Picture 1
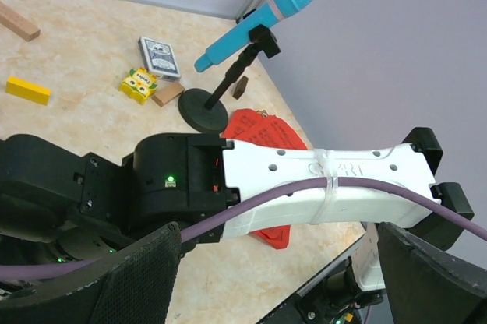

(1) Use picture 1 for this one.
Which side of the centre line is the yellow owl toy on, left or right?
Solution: left
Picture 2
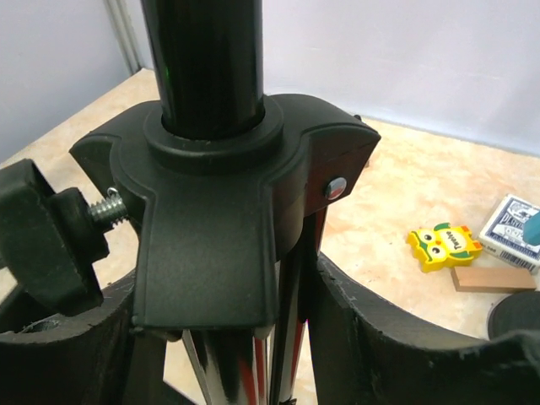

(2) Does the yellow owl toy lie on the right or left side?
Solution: right
